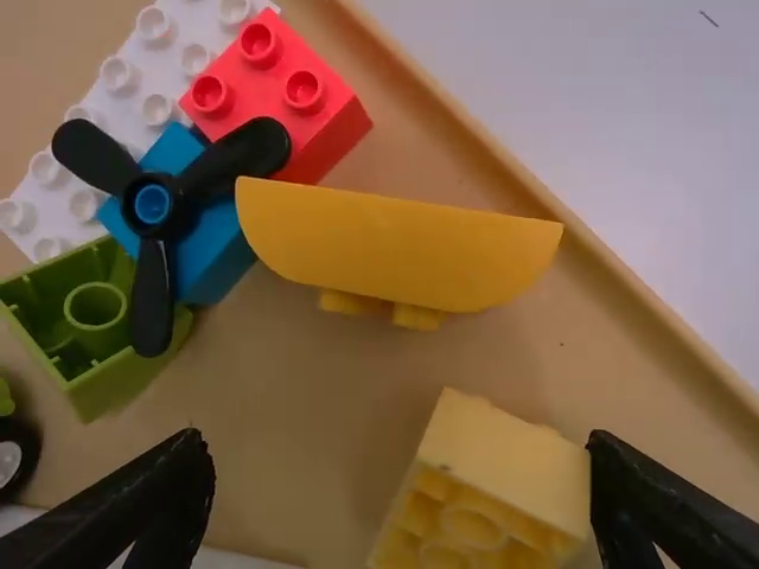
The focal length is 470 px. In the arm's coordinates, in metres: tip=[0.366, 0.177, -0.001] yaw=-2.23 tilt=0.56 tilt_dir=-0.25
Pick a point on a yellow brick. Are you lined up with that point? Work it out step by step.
Yellow brick: at (492, 464)
Where the gripper would land: (416, 427)
Error right in the picture ≈ 0.020 m
Error up in the picture ≈ 0.003 m
Picture right, in the arm's axes = (cos(yaw), sin(yaw)) = (cos(-2.23), sin(-2.23)) = (-0.612, -0.790)
Picture up, in the arm's axes = (-sin(yaw), cos(yaw)) = (0.790, -0.612)
Move = error right × picture right + error up × picture up = 0.020 × (-0.612, -0.790) + 0.003 × (0.790, -0.612) = (-0.010, -0.018) m
New position = tip + move = (0.366, 0.177) + (-0.010, -0.018) = (0.356, 0.159) m
Distance to move = √((-0.010)² + (-0.018)²) = 0.021 m
Lined up (within 0.02 m)? 0.021 ≥ 0.02, so no
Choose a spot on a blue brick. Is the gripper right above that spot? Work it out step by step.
Blue brick: at (215, 254)
Where the gripper would land: (416, 427)
Error right in the picture ≈ -0.043 m
Error up in the picture ≈ 0.044 m
Picture right, in the arm's axes = (cos(yaw), sin(yaw)) = (cos(-2.23), sin(-2.23)) = (-0.612, -0.790)
Picture up, in the arm's axes = (-sin(yaw), cos(yaw)) = (0.790, -0.612)
Move = error right × picture right + error up × picture up = -0.043 × (-0.612, -0.790) + 0.044 × (0.790, -0.612) = (0.061, 0.007) m
New position = tip + move = (0.366, 0.177) + (0.061, 0.007) = (0.427, 0.184) m
Distance to move = √(0.061² + 0.007²) = 0.061 m
Lined up (within 0.02 m)? 0.061 ≥ 0.02, so no
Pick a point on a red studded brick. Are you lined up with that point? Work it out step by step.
Red studded brick: at (286, 96)
Where the gripper would land: (416, 427)
Error right in the picture ≈ -0.022 m
Error up in the picture ≈ 0.078 m
Picture right, in the arm's axes = (cos(yaw), sin(yaw)) = (cos(-2.23), sin(-2.23)) = (-0.612, -0.790)
Picture up, in the arm's axes = (-sin(yaw), cos(yaw)) = (0.790, -0.612)
Move = error right × picture right + error up × picture up = -0.022 × (-0.612, -0.790) + 0.078 × (0.790, -0.612) = (0.075, -0.030) m
New position = tip + move = (0.366, 0.177) + (0.075, -0.030) = (0.441, 0.147) m
Distance to move = √(0.075² + (-0.030)²) = 0.081 m
Lined up (within 0.02 m)? 0.081 ≥ 0.02, so no
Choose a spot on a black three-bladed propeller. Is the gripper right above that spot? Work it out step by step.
Black three-bladed propeller: at (155, 237)
Where the gripper would land: (416, 427)
Error right in the picture ≈ -0.053 m
Error up in the picture ≈ 0.047 m
Picture right, in the arm's axes = (cos(yaw), sin(yaw)) = (cos(-2.23), sin(-2.23)) = (-0.612, -0.790)
Picture up, in the arm's axes = (-sin(yaw), cos(yaw)) = (0.790, -0.612)
Move = error right × picture right + error up × picture up = -0.053 × (-0.612, -0.790) + 0.047 × (0.790, -0.612) = (0.070, 0.013) m
New position = tip + move = (0.366, 0.177) + (0.070, 0.013) = (0.436, 0.190) m
Distance to move = √(0.070² + 0.013²) = 0.071 m
Lined up (within 0.02 m)? 0.071 ≥ 0.02, so no
